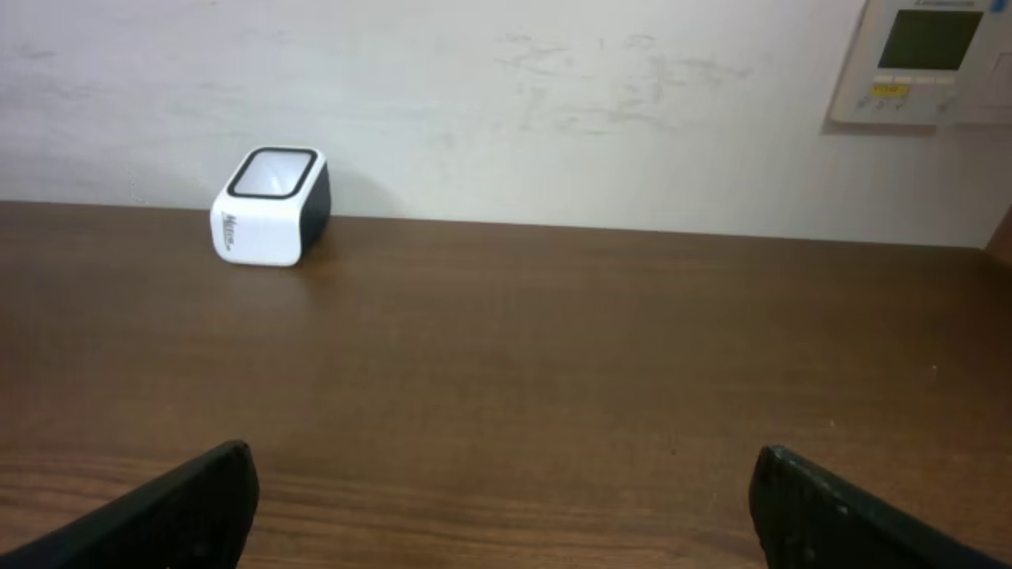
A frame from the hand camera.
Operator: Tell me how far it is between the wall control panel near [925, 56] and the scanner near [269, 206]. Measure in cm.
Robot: 68 cm
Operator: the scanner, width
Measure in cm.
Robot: 12 cm
